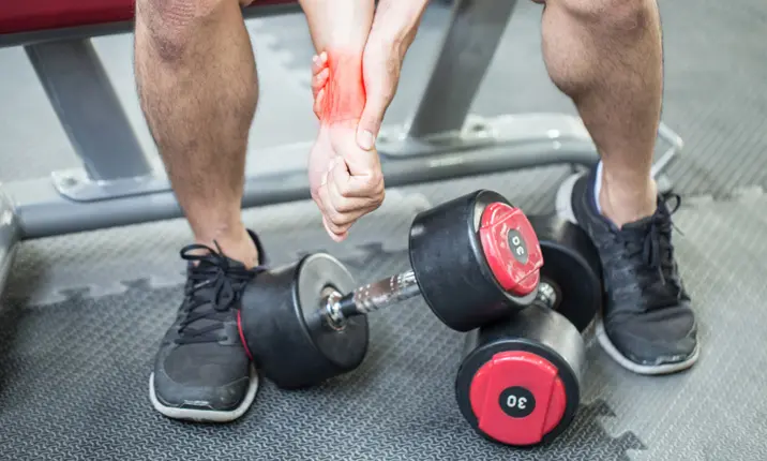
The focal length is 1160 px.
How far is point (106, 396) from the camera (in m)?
1.472
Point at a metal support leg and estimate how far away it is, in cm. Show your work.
Location: (88, 109)
Endpoints: (50, 42), (126, 177)
Size in the image = sqrt((126 - 50)**2 + (177 - 42)**2) = 155 px
Physical size ~ 21.6 cm
Depth = focal length * physical size / size in the image = 1160 * 21.6 / 155 = 161.7 cm
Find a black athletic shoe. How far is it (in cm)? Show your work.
Location: (636, 283)
Endpoints: (589, 174), (673, 371)
Size in the image = sqrt((673 - 589)**2 + (371 - 174)**2) = 214 px
Physical size ~ 28.1 cm
Depth = focal length * physical size / size in the image = 1160 * 28.1 / 214 = 152.3 cm
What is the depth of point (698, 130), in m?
2.020
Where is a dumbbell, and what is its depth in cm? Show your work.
Location: (442, 271)
Endpoints: (245, 344), (535, 237)
Size in the image = sqrt((535 - 245)**2 + (344 - 237)**2) = 309 px
Physical size ~ 35.2 cm
Depth = focal length * physical size / size in the image = 1160 * 35.2 / 309 = 132.1 cm
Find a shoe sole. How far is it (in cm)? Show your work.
Location: (600, 326)
Endpoints: (557, 191), (653, 373)
Size in the image = sqrt((653 - 557)**2 + (373 - 191)**2) = 206 px
Physical size ~ 27.4 cm
Depth = focal length * physical size / size in the image = 1160 * 27.4 / 206 = 154.3 cm
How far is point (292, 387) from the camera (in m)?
1.461
